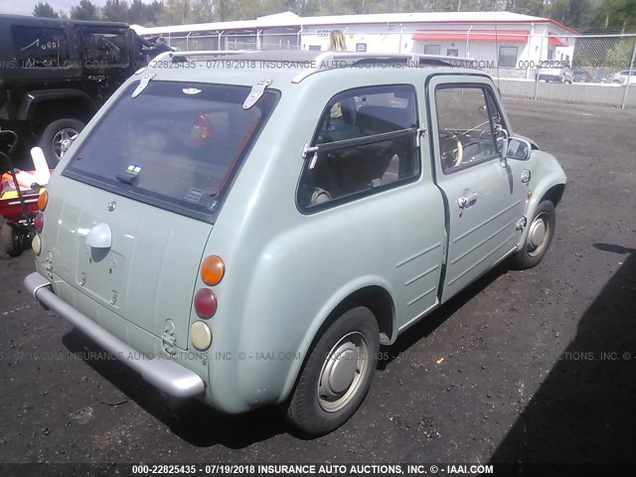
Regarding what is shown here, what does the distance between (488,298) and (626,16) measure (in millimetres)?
58459

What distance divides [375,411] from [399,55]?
2200 mm

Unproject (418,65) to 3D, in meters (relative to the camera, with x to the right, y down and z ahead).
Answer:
(0.67, -1.15, 3.33)

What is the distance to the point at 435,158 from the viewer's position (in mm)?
3191

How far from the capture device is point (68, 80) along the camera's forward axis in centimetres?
780

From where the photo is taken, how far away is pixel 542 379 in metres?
3.32

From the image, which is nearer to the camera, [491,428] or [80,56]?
[491,428]

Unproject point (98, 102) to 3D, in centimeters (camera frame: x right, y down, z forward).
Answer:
(-364, -225, 830)

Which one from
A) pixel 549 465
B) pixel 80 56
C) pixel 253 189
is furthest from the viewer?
pixel 80 56

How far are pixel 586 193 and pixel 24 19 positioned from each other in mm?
8787

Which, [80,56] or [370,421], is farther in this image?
[80,56]

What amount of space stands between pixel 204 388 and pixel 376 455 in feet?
3.42

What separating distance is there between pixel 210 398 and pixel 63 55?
7.49 meters

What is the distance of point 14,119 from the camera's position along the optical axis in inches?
281

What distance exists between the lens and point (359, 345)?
284cm

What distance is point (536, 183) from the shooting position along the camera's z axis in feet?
14.6

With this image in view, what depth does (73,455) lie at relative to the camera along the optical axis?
259cm

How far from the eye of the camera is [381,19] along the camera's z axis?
1329 inches

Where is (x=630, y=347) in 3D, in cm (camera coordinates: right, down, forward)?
(230, 80, 368)

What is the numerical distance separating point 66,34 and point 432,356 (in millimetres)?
7551

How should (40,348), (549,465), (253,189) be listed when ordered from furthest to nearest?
(40,348), (549,465), (253,189)

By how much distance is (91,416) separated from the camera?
9.42 ft

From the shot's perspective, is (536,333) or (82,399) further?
(536,333)
